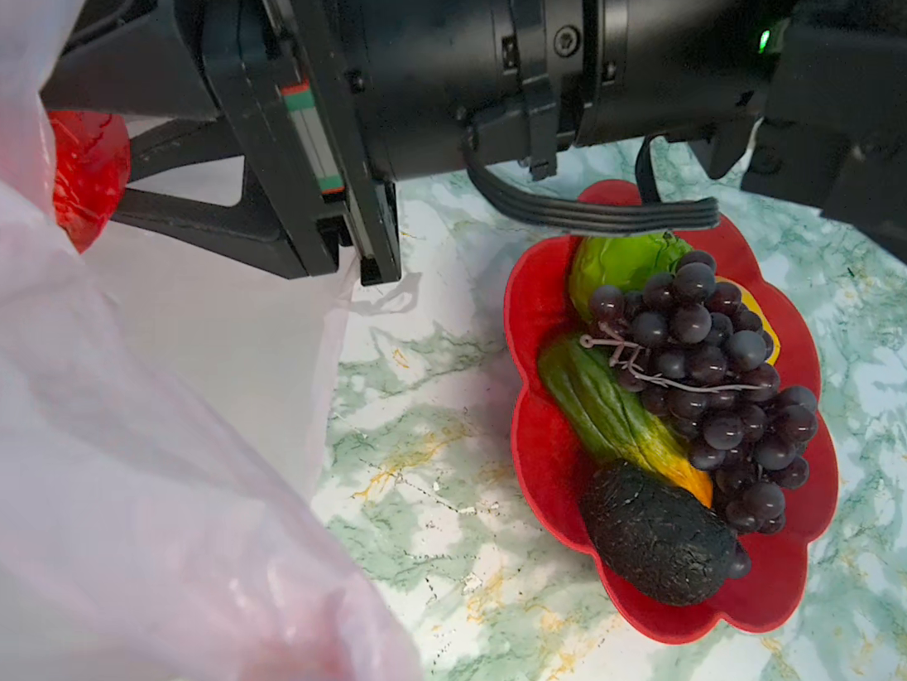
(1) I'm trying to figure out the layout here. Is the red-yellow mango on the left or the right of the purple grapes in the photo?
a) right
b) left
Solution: b
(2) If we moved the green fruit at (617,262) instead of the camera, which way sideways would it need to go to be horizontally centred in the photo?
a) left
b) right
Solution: a
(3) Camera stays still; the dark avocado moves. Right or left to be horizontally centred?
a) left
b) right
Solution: a
